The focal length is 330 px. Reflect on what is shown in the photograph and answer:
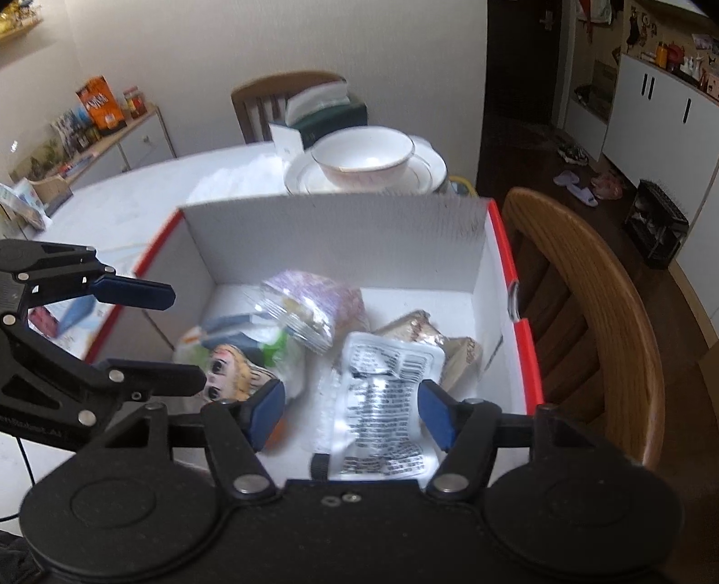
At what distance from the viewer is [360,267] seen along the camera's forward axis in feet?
1.03

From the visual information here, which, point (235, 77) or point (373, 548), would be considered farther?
point (235, 77)

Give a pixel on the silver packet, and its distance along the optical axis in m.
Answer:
(383, 406), 0.200 m

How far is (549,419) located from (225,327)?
0.771ft

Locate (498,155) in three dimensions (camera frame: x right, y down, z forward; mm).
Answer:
(943, -937, 2038)

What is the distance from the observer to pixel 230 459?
61mm

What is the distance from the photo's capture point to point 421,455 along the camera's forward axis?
0.19 m

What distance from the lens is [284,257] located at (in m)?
0.31

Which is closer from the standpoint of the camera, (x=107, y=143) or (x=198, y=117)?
(x=107, y=143)

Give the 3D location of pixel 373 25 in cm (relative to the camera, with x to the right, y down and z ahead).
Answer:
(5.4, -90.5, 88.6)

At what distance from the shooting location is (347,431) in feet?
0.67

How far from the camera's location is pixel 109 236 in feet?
1.54

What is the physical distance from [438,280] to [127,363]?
26.2cm

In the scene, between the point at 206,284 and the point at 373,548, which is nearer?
the point at 373,548

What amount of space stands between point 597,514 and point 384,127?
1.33 m

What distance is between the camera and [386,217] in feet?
0.88

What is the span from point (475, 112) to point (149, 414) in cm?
134.8

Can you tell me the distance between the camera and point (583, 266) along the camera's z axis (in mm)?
334
